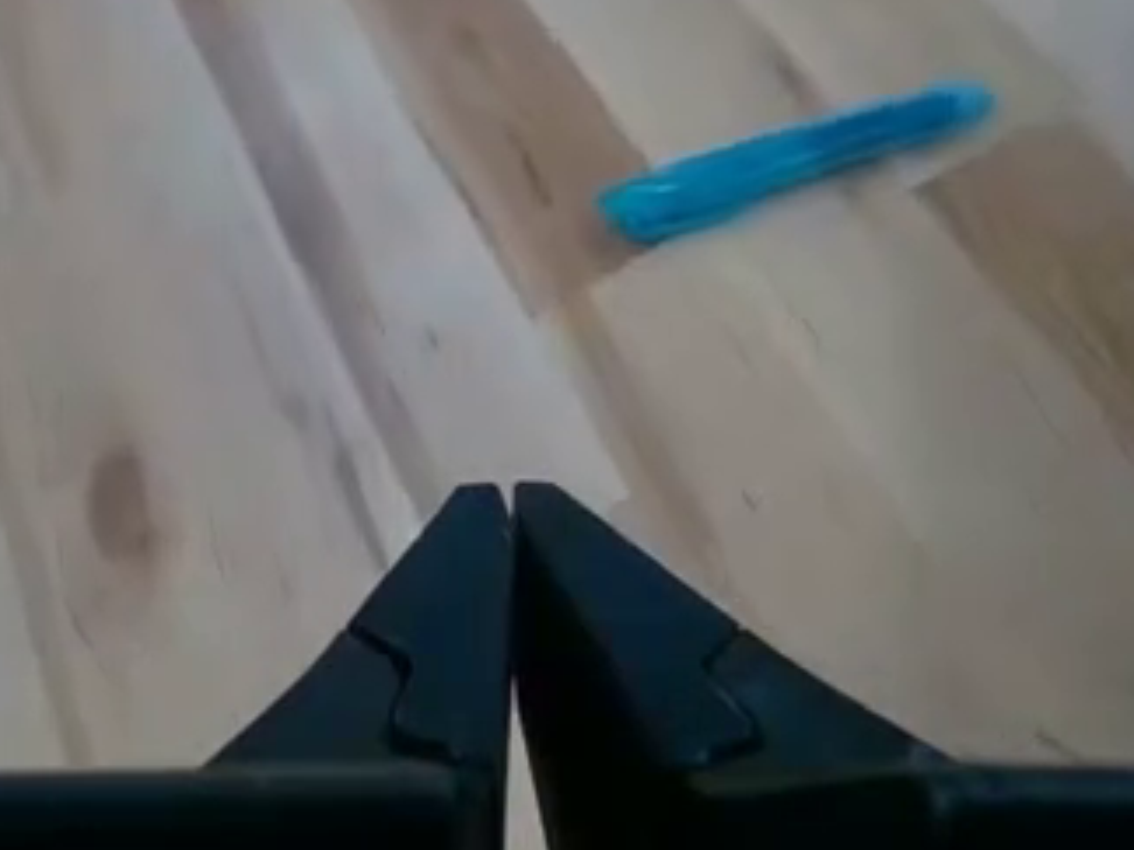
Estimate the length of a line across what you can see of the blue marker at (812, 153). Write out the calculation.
Actual size ≈ 8.8 cm
Opposite edges: (611, 221), (990, 95)
Size in pixels = √((990 - 611)² + (221 - 95)²) = 399 px
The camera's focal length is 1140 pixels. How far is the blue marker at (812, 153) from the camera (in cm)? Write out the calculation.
Distance from the camera = focal length · actual size / size in pixels = 1140 · 8.8 / 399 = 25.1 cm
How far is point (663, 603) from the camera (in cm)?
7.8
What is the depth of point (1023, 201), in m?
0.24
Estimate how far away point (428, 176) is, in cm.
29.2
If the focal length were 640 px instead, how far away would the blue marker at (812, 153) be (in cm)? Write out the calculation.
Distance from the camera = focal length · actual size / size in pixels = 640 · 8.8 / 399 = 14.1 cm
